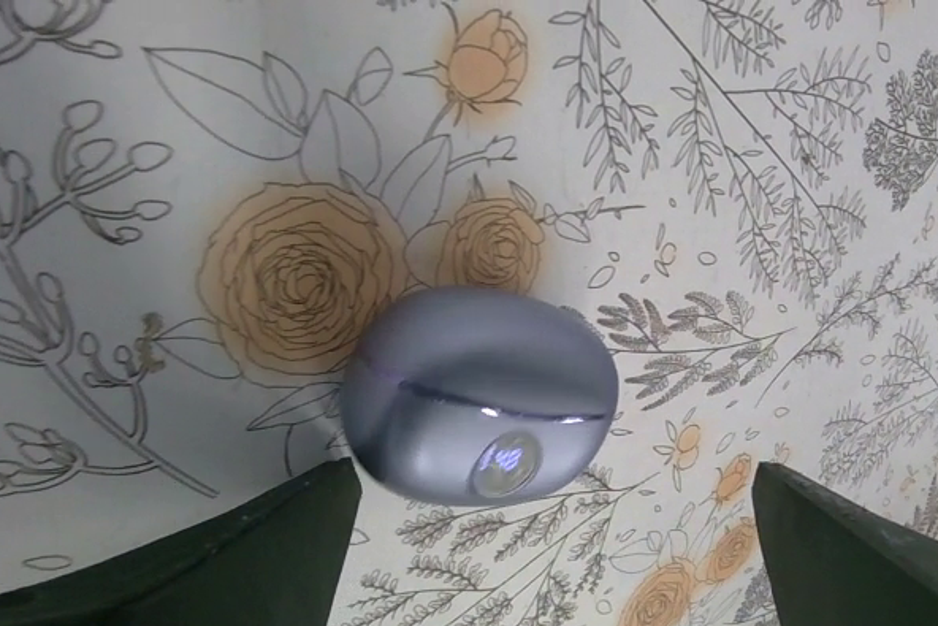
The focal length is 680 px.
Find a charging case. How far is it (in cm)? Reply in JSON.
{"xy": [479, 389], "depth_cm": 13.0}
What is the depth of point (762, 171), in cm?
19.7
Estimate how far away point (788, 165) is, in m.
0.203
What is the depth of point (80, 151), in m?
0.102
